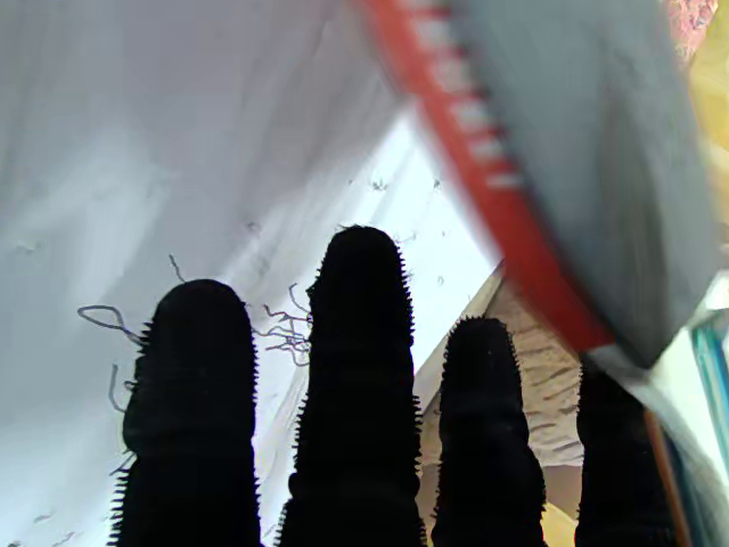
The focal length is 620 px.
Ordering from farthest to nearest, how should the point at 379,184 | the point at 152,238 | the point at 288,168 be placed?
the point at 379,184
the point at 288,168
the point at 152,238

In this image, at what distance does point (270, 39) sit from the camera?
15.6cm

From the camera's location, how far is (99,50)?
5.04 inches

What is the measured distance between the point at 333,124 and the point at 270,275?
0.054 m

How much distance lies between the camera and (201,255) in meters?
0.182

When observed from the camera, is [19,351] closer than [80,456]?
Yes

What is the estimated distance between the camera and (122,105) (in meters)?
0.138

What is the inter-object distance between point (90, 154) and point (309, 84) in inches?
2.37

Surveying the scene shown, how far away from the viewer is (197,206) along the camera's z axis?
16.9 centimetres

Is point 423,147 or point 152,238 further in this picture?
point 423,147

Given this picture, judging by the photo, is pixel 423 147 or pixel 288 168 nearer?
pixel 288 168

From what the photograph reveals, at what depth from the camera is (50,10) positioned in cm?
11.8

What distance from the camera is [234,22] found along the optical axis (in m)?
0.145

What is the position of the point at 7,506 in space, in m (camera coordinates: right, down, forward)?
(-0.091, 0.061, 0.181)

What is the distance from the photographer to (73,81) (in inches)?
5.03

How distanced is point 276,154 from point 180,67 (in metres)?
0.042

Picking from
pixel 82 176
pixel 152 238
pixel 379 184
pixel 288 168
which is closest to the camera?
pixel 82 176

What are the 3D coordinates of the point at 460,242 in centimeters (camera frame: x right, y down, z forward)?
(5.2, -1.7, 32.7)

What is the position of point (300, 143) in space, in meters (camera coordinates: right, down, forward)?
(-0.017, -0.037, 0.185)

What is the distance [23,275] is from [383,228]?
0.135 metres

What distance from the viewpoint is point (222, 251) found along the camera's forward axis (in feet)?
0.615

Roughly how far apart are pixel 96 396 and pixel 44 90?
89 mm
